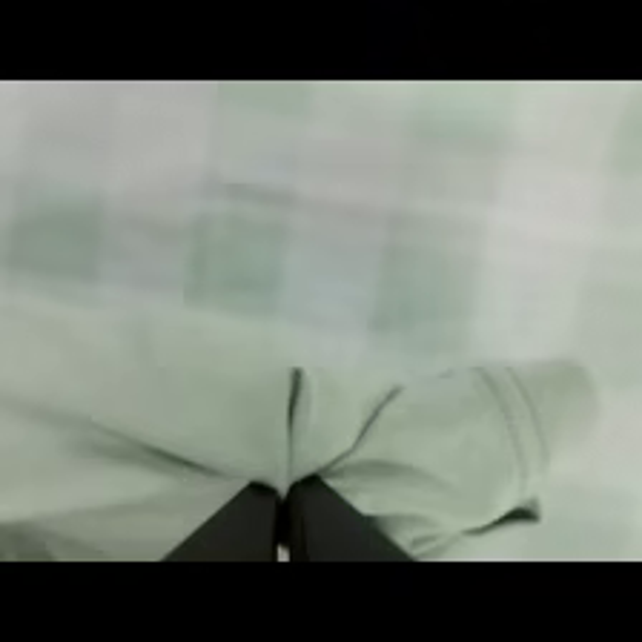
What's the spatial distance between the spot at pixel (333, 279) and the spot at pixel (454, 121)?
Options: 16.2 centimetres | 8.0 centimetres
8.0 centimetres
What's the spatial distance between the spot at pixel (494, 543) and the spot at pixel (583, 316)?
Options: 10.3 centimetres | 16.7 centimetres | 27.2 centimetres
10.3 centimetres
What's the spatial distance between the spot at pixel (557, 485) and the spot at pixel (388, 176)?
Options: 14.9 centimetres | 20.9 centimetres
14.9 centimetres
